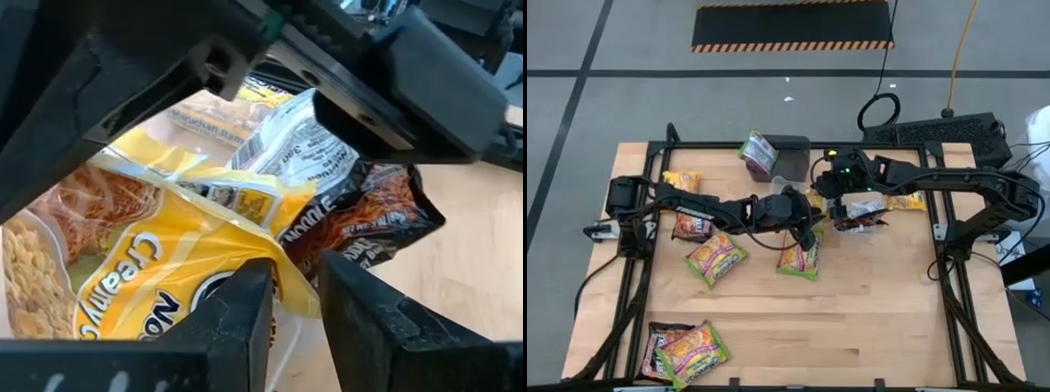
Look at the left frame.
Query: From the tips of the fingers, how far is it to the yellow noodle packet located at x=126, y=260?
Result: 5.1 cm
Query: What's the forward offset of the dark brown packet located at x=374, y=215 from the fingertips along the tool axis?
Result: 5.2 cm
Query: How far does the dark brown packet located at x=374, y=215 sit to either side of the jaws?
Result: Right: 3.8 cm
